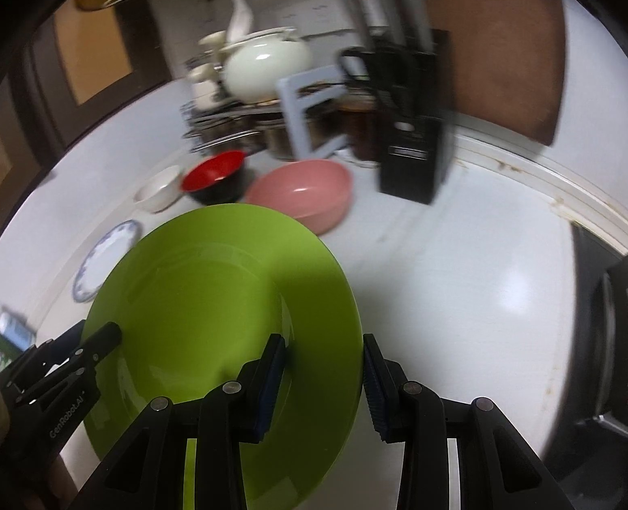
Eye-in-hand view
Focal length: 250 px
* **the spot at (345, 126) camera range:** 37.5 centimeters.
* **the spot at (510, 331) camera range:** 17.4 centimeters.
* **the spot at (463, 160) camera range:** 36.2 centimeters.
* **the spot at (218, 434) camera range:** 5.0 centimeters.
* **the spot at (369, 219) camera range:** 30.3 centimeters.
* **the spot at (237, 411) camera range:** 6.5 centimeters.
